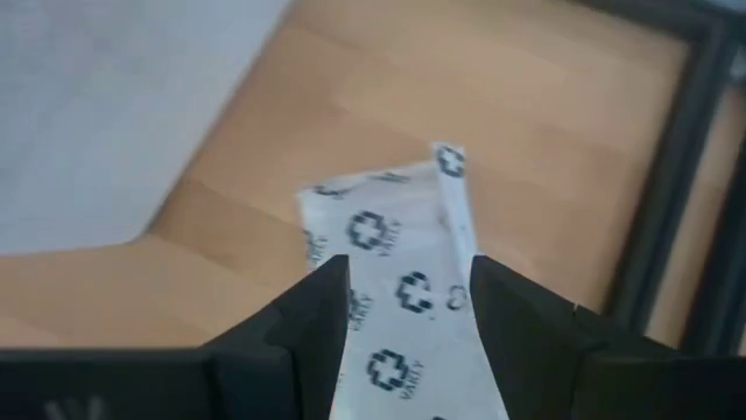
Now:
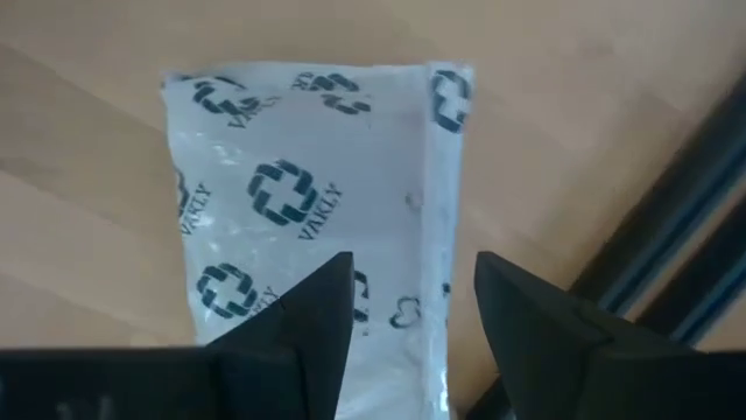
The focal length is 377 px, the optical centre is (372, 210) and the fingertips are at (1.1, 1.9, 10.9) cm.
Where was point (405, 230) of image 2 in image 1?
[443, 241]
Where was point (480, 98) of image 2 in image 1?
[482, 171]
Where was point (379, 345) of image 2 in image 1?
[444, 325]
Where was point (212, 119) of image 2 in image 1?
[326, 200]
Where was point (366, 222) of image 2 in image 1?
[419, 238]
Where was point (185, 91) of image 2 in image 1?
[311, 190]
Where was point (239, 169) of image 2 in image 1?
[342, 222]
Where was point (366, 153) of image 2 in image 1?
[411, 199]
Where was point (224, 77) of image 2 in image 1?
[330, 183]
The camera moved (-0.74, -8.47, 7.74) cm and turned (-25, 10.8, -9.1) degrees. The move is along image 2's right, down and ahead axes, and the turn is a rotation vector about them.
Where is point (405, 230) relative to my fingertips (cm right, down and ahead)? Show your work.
Same point in image 1: (443, 241)
Lens distortion: small
Corrected for the turn = (443, 241) rotated by (25, -10.8, 9.1) degrees = (380, 78)
Shift in y = 78 − 230 = -152 px
Pixels from centre = 78 − 210 = -132 px
Depth = (focal length × move down − pixels from centre × move ahead) ÷ shift = (377 × (-8.47) − (-132) × 7.74) ÷ (-152) = (-3193.19 − (-1021.68)) ÷ (-152) = -2171.51 ÷ (-152) = 14.3 cm
Right of the camera = (x − centre x) × depth ÷ focal length = (405 − 372) × 14.3 ÷ 377 = 1.3 cm
Down from the camera = (y − centre y) × depth ÷ focal length = (230 − 210) × 14.3 ÷ 377 = 0.8 cm
Offset = (right, down, depth) − fingertips = (1.3, 0.8, 14.3) − (1.1, 1.9, 10.9) = (0.2, -1.1, 3.4) cm
Is that point where the fingertips would close? no
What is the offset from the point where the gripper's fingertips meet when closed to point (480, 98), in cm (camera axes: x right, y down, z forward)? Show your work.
Same point in image 1: (482, 171)
Lens distortion: small
Corrected for the turn = (482, 171) rotated by (25, -10.8, 9.1) degrees = (437, 6)
Shift in y = 6 − 98 = -92 px
Pixels from centre = 6 − 210 = -204 px
Depth = (focal length × move down − pixels from centre × move ahead) ÷ shift = (377 × (-8.47) − (-204) × 7.74) ÷ (-92) = (-3193.19 − (-1578.96)) ÷ (-92) = -1614.23 ÷ (-92) = 17.5 cm
Right of the camera = (x − centre x) × depth ÷ focal length = (480 − 372) × 17.5 ÷ 377 = 5.0 cm
Down from the camera = (y − centre y) × depth ÷ focal length = (98 − 210) × 17.5 ÷ 377 = -5.2 cm
Offset = (right, down, depth) − fingertips = (5.0, -5.2, 17.5) − (1.1, 1.9, 10.9) = (3.9, -7.1, 6.6) cm
Is that point where the fingertips would close? no
